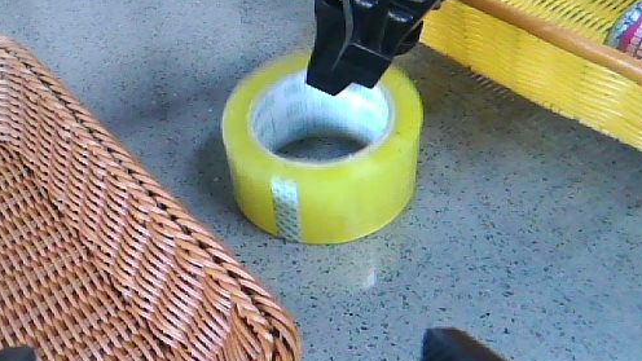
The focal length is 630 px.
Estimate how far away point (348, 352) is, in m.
0.31
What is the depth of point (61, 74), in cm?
50.2
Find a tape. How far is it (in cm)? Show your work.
Location: (338, 199)
Opposite edges: (224, 139), (415, 159)
Size in pixels = √((415 - 224)² + (159 - 139)²) = 192 px
True size ≈ 10.6 cm
Depth = focal length × true size / size in pixels = 630 × 10.6 / 192 = 34.8 cm
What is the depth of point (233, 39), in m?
0.51
